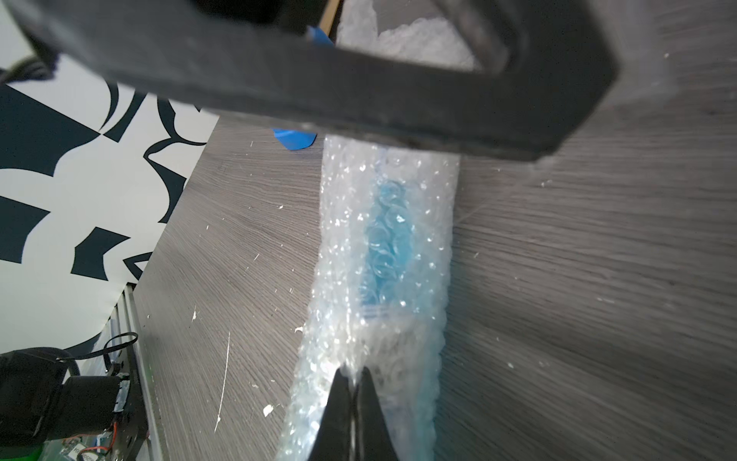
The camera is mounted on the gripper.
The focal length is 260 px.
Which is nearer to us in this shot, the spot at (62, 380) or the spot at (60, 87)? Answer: the spot at (62, 380)
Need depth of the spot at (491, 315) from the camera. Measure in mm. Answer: 126 mm
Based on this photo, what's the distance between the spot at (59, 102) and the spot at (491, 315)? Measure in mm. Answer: 758 mm
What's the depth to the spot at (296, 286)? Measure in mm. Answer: 226 mm
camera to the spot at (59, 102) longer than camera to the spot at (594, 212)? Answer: yes
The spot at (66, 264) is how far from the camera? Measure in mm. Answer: 549 mm
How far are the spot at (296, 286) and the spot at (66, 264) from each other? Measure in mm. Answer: 653 mm
